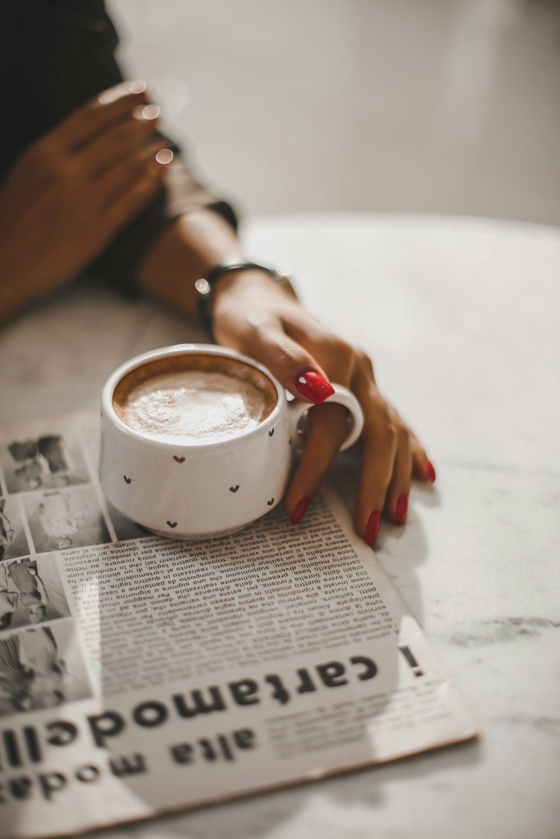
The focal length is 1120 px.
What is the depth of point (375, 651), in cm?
50.5
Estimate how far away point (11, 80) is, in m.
0.743
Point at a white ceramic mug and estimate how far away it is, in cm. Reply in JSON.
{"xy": [203, 467], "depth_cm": 52.3}
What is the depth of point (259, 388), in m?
0.576
